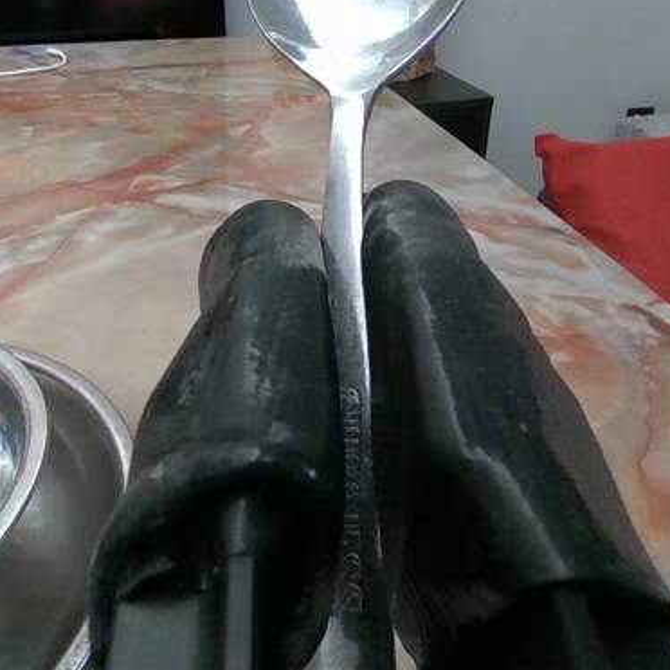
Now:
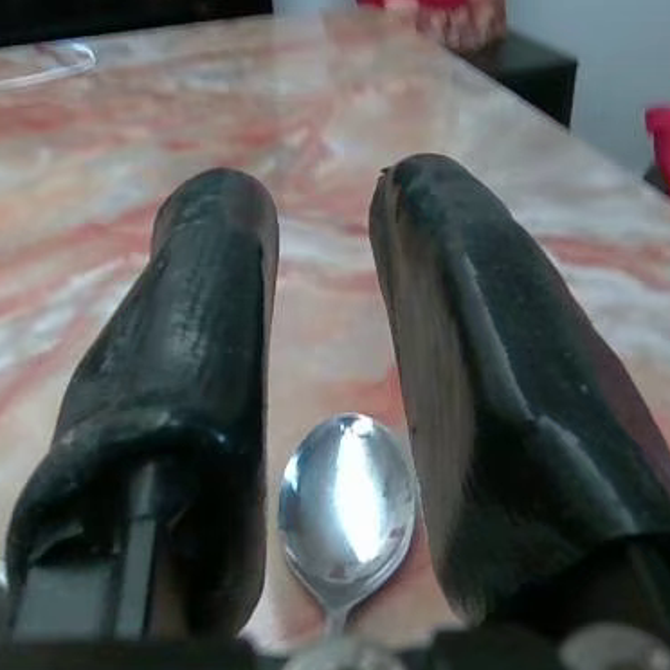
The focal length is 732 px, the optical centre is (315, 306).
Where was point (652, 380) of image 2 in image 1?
hidden
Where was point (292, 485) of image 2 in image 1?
hidden
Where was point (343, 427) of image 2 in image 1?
hidden
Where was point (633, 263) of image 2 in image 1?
[485, 226]
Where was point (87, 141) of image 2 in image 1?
[62, 123]
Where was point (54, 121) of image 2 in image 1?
[32, 107]
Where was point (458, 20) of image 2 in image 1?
hidden
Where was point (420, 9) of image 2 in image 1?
hidden
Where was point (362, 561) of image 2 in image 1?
hidden
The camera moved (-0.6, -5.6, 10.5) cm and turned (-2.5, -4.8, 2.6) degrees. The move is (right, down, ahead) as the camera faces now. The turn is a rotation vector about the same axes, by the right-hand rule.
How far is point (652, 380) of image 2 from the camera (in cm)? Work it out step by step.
Same point in image 1: hidden, so can't triangulate
Depth ≈ 27.3 cm
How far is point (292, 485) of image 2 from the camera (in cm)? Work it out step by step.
Same point in image 1: hidden, so can't triangulate
Depth ≈ 21.9 cm
